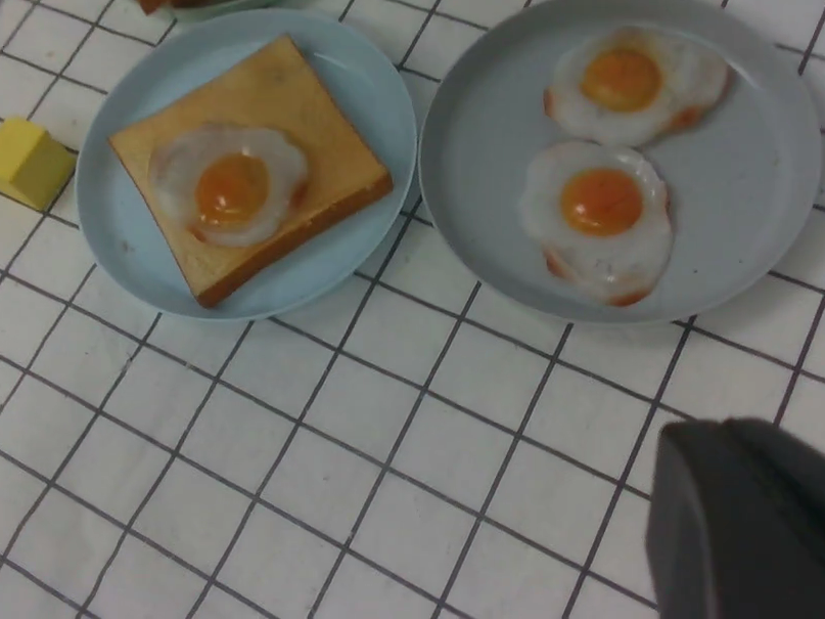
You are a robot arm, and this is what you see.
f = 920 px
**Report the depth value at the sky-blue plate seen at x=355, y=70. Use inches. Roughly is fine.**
About 20 in.

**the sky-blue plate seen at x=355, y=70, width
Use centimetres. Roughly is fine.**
Just about 18 cm.

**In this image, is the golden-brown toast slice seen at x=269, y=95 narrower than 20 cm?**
yes

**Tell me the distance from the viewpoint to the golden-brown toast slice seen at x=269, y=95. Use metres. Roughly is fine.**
Close to 0.50 m.

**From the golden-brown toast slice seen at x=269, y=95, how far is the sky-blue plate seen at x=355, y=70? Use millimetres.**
The distance is about 51 mm.

